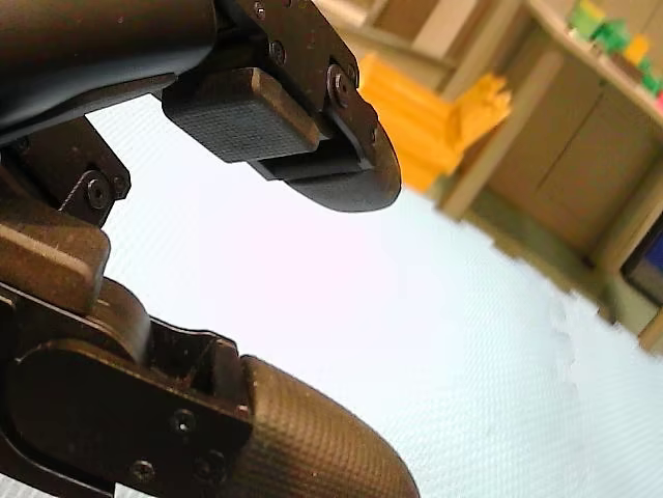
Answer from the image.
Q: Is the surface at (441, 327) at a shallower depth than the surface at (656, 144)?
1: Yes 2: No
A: 1
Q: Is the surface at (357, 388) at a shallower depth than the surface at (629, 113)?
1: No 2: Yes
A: 2
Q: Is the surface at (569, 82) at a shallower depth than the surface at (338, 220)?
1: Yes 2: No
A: 2
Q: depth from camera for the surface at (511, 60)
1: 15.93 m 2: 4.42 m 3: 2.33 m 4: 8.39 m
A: 3
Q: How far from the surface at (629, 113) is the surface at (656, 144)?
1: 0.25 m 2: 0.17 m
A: 2
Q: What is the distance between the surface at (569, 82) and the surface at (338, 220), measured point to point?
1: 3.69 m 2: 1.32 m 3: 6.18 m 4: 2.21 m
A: 4
